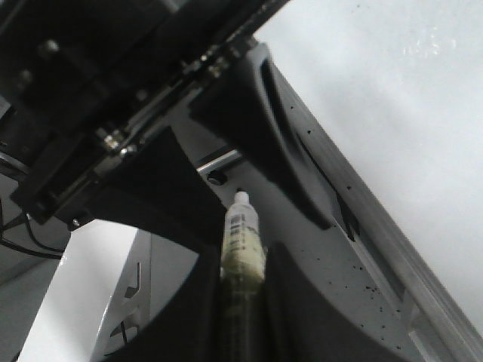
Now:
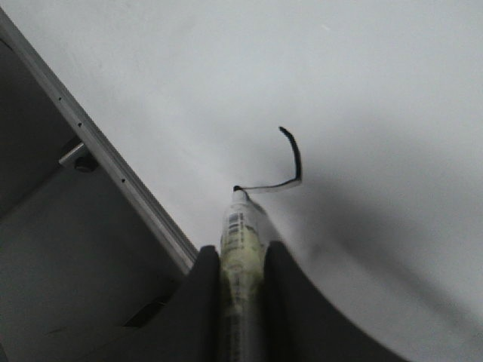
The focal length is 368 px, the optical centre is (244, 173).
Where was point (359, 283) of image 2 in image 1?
out of view
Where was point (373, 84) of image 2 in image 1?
out of view
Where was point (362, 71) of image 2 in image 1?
out of view
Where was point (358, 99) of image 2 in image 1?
out of view
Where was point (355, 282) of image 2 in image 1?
out of view
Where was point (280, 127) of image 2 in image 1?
out of view
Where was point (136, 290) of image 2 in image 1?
hidden
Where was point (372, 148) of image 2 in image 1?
out of view
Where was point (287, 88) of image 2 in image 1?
out of view
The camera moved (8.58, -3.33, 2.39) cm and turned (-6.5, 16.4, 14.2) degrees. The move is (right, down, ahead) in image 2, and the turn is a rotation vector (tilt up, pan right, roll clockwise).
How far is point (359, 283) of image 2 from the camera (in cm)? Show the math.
Same point in image 1: out of view, so can't triangulate
Depth: about 15.3 cm
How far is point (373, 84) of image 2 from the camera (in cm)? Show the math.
Same point in image 1: out of view, so can't triangulate
Depth: about 13.2 cm
